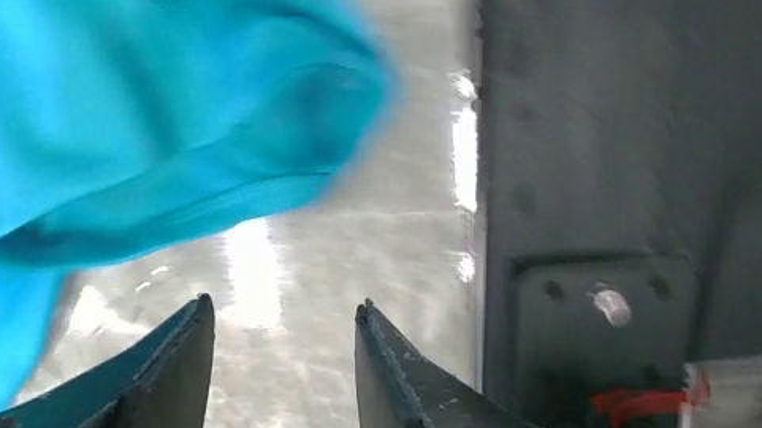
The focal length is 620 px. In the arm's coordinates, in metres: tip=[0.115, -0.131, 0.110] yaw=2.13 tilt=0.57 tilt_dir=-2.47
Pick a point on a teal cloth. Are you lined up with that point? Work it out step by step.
Teal cloth: at (76, 64)
Spot straight below the gripper: (315, 207)
Error right in the image ~ -0.086 m
Error up in the image ~ 0.055 m
Image right, in the arm's axes = (cos(yaw), sin(yaw)) = (cos(2.13), sin(2.13)) = (-0.531, 0.848)
Image up, in the arm's axes = (-sin(yaw), cos(yaw)) = (-0.848, -0.531)
Move = error right * image right + error up * image up = -0.086 * (-0.531, 0.848) + 0.055 * (-0.848, -0.531) = (-0.001, -0.102) m
Target = tip + move = (0.115, -0.131) + (-0.001, -0.102) = (0.114, -0.233) m
Length of the move = sqrt((-0.001)**2 + (-0.102)**2) = 0.102 m
Lined up (within 0.02 m)? 0.102 >= 0.02, so no
